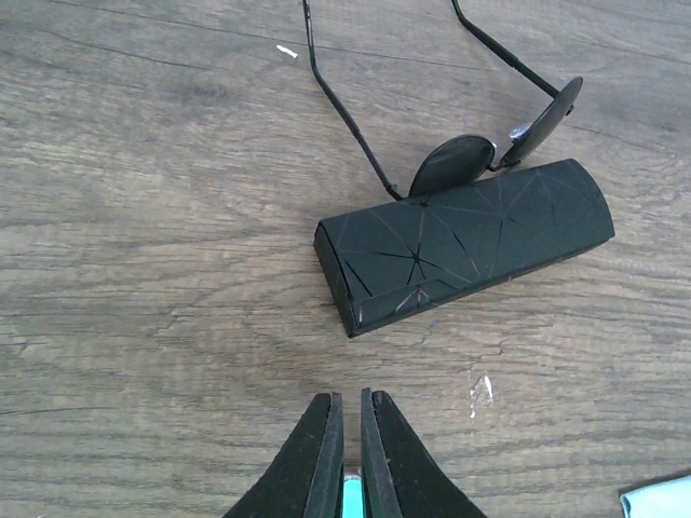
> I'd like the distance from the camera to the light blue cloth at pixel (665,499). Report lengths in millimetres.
220 millimetres
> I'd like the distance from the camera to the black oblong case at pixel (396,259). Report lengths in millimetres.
195 millimetres
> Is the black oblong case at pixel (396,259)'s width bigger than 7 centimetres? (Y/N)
N
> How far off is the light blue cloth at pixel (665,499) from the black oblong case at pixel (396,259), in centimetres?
19.3 centimetres
